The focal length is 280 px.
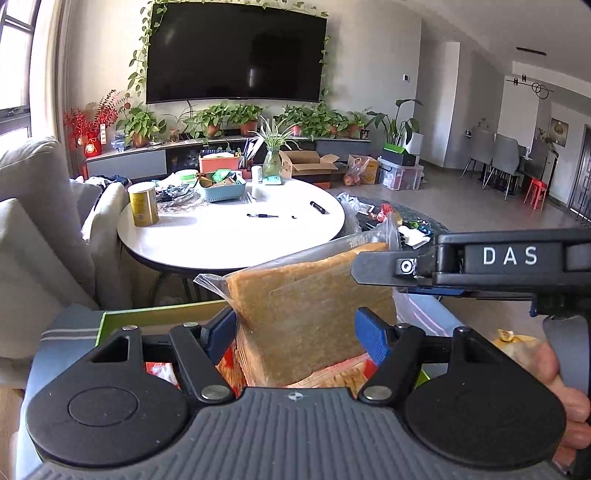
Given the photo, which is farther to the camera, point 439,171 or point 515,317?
point 439,171

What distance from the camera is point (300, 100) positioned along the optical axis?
2.262 metres

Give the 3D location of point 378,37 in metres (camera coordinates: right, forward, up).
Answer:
(0.896, 2.215, 2.253)

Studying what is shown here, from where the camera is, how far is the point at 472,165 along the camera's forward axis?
11.839 ft

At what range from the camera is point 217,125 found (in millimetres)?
1942

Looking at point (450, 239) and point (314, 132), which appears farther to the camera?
point (314, 132)

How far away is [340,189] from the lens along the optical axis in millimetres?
2284

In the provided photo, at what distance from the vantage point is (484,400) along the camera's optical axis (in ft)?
0.160

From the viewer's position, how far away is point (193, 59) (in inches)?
66.22

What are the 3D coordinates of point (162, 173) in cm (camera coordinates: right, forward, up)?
(-99.9, 188.1, 57.0)

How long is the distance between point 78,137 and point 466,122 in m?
4.814

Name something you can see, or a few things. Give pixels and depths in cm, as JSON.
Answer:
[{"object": "blue basket", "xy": [222, 188], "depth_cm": 86.3}, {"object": "yellow tin", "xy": [143, 203], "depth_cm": 68.7}, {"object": "green-rimmed box", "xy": [159, 318], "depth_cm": 23.9}, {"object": "white round table", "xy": [222, 240], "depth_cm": 67.4}, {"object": "pen", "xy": [263, 215], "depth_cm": 80.2}]

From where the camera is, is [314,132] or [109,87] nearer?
[109,87]

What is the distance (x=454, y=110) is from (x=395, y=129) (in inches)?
60.46

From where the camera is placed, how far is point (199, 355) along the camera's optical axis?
7.7cm

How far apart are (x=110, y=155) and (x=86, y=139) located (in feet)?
0.823

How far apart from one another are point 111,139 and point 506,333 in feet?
7.956

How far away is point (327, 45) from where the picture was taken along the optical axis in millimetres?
2082
